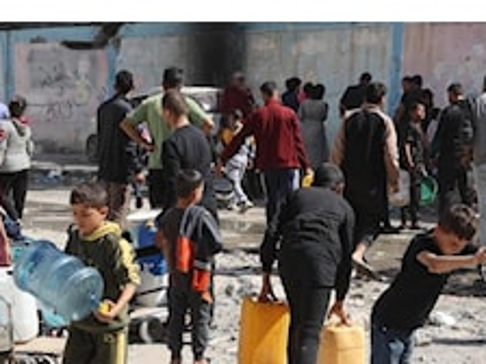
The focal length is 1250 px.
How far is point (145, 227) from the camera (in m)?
8.922
